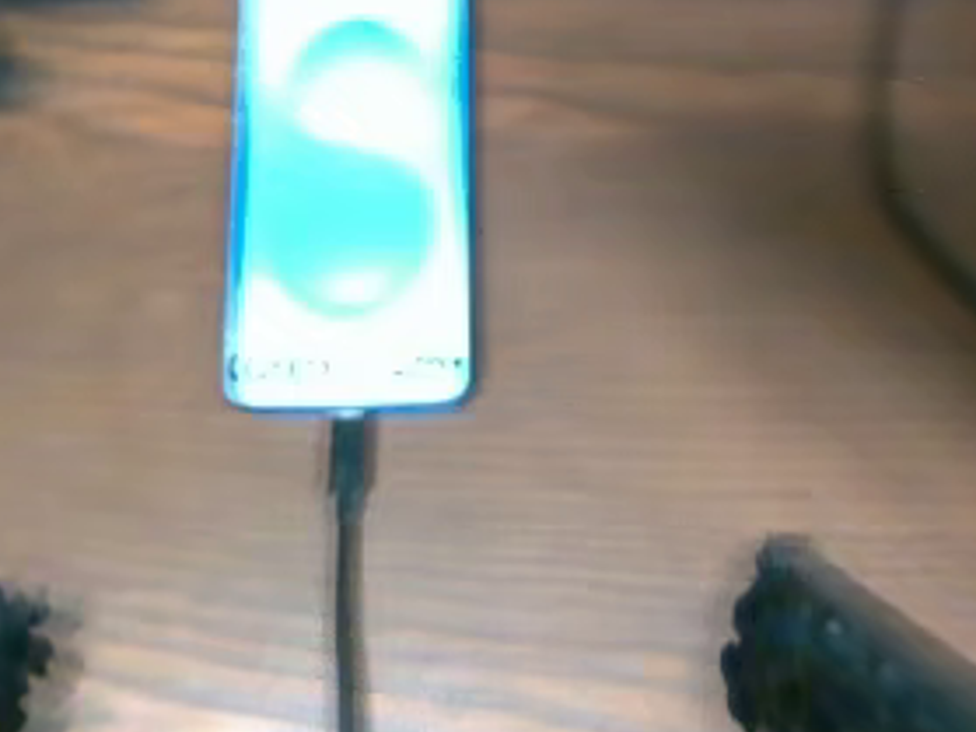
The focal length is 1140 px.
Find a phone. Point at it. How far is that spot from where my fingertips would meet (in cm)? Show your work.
Where the fingertips would meet: at (350, 671), depth: about 9.5 cm
Phone: at (351, 99), depth: about 36.5 cm
Forward = object depth - fingertip depth = 36.5 - 9.5 = 27.0 cm
Right of the fingertips: about 0.0 cm
Down from the fingertips: about -8.4 cm
Straight-line distance = sqrt(forward^2 + right^2 + down^2) = sqrt(27.0^2 + 0.0^2 + (-8.4)^2) = 28.3 cm
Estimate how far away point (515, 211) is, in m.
0.36
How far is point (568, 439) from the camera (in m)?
0.33
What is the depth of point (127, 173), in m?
0.39
